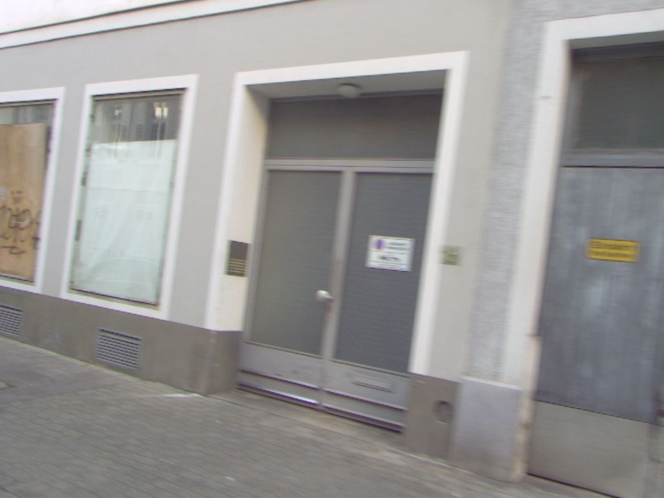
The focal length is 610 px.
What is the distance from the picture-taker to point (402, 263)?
5805mm

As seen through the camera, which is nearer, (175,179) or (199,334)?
(199,334)

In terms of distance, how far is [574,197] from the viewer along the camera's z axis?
15.7ft

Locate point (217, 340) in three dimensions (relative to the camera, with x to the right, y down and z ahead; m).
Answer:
(-1.21, 0.94, 6.43)

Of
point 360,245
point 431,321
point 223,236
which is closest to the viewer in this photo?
point 431,321

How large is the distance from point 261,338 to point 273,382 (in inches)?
29.2

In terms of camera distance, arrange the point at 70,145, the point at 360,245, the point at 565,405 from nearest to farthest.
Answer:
the point at 565,405 < the point at 360,245 < the point at 70,145

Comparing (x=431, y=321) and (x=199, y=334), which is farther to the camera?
(x=199, y=334)

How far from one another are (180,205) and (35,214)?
276cm

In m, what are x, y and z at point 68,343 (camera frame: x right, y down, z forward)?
(-3.32, 1.15, 7.73)

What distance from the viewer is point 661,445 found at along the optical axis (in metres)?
4.24

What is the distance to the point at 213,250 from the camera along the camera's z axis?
258 inches

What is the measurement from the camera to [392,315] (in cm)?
576

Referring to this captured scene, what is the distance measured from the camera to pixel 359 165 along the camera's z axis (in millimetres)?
6145

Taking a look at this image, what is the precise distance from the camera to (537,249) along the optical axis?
472 centimetres

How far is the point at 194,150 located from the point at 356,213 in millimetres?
2040

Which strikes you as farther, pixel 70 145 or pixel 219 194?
pixel 70 145

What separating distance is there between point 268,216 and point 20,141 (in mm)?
4118

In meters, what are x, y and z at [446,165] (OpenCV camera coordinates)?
(0.97, -0.68, 5.16)

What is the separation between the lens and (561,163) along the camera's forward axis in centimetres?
487

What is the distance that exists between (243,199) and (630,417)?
4.24m

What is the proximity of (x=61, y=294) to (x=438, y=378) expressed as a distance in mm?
5292

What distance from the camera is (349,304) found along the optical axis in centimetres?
602
